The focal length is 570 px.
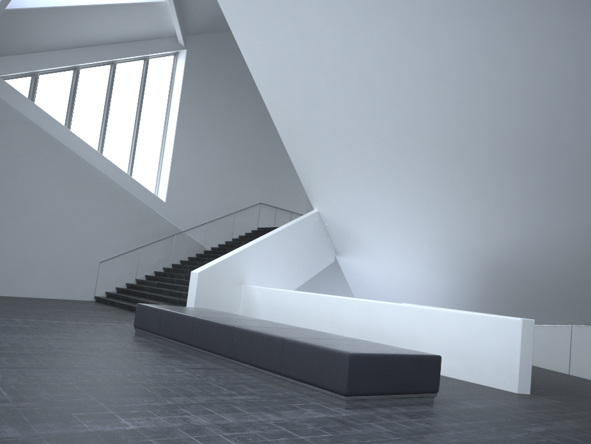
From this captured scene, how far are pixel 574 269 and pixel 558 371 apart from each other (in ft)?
9.34

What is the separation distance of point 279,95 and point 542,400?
385 inches

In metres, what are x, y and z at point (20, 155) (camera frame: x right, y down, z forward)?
(-7.99, -1.92, 16.58)

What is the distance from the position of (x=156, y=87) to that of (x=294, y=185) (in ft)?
27.5

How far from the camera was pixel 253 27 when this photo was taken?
13.4m

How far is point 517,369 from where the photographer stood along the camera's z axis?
8.31 metres

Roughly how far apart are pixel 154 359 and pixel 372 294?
43.5ft

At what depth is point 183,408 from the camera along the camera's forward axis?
16.6 feet

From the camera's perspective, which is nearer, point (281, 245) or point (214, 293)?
point (214, 293)

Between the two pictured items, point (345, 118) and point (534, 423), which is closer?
point (534, 423)

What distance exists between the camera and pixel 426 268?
15.4m

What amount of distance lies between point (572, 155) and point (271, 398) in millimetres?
6095

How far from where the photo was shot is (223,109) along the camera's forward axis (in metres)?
23.1

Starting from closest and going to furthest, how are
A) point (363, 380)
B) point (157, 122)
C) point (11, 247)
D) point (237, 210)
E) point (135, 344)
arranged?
point (363, 380) < point (135, 344) < point (11, 247) < point (157, 122) < point (237, 210)

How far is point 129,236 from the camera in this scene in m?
19.6

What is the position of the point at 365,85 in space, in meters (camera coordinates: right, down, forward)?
(1.43, -2.80, 11.60)

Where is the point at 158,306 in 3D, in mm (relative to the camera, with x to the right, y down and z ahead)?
(-2442, 1501, 10166)

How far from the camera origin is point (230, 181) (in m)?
23.5

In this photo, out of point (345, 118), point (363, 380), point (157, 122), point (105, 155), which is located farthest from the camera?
point (157, 122)

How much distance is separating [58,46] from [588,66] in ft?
49.5

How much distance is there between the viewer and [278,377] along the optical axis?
6693 mm

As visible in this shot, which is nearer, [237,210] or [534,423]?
[534,423]

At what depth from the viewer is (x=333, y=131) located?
45.8ft
